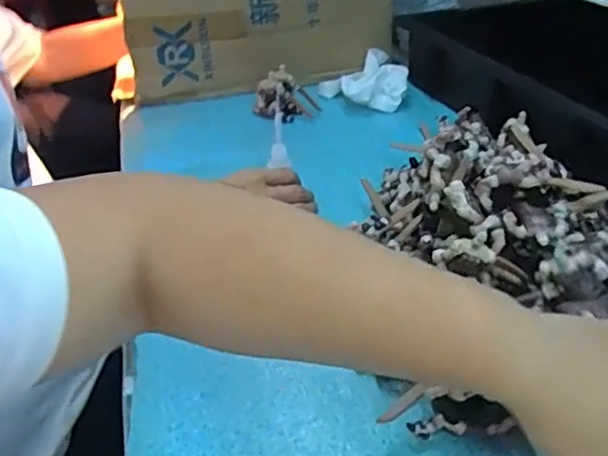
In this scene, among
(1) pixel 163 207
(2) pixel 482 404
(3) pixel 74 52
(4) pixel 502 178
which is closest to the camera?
(1) pixel 163 207

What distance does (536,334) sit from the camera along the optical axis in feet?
1.078

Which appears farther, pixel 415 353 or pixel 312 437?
pixel 312 437

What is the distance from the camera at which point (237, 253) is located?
320mm

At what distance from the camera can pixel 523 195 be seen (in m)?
0.456

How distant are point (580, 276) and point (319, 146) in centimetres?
43.2

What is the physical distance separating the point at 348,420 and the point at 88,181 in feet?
0.749

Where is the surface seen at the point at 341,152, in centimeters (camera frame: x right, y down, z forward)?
(4.8, -9.8, 79.2)

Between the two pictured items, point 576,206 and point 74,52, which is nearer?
point 576,206

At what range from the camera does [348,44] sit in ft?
2.796

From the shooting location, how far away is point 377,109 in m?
0.802

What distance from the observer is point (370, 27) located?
2.761ft

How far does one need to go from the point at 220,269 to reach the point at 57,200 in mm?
90

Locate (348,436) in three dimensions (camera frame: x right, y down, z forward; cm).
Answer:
(2.8, 13.1, 41.5)

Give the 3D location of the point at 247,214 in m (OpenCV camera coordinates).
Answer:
(-0.028, -0.007, 0.317)

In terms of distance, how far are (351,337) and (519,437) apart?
5.70 inches

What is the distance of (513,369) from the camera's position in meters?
0.311

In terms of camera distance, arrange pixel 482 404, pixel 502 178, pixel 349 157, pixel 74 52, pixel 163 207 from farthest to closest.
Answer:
pixel 74 52 > pixel 349 157 > pixel 502 178 > pixel 482 404 > pixel 163 207

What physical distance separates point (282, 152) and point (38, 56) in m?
0.457

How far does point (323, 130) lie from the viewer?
2.598 feet

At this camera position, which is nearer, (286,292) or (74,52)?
(286,292)

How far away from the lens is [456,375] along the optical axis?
31.9 centimetres

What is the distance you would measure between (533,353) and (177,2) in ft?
2.154
